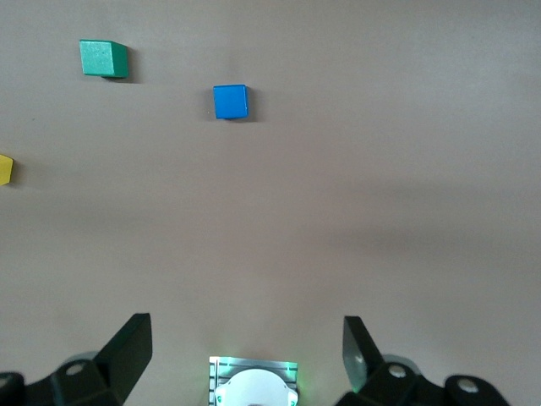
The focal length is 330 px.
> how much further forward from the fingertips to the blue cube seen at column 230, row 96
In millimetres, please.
358mm
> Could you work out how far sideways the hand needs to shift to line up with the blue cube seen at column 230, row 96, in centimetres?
left: 5.0cm
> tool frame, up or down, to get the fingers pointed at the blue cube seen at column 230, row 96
up
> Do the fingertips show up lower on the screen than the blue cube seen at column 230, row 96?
yes
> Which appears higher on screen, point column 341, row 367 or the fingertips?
the fingertips
